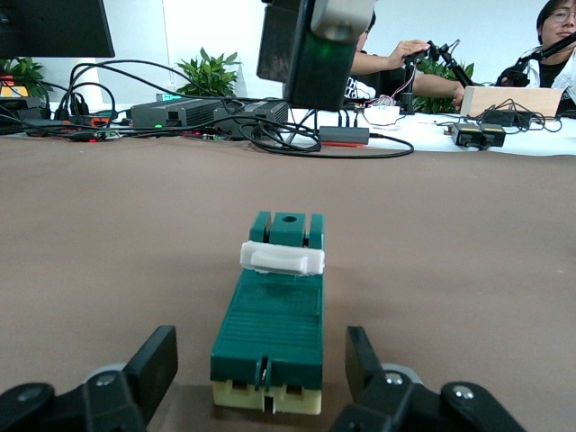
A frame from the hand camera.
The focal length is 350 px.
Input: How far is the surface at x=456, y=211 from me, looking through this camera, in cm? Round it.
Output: 35 cm
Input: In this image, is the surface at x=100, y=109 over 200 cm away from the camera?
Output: Nope
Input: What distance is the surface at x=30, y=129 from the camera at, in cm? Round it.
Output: 68 cm
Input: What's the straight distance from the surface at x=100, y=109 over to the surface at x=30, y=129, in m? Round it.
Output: 0.27 m
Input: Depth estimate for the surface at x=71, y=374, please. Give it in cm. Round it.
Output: 16 cm
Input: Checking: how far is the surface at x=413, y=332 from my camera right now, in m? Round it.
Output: 0.19 m
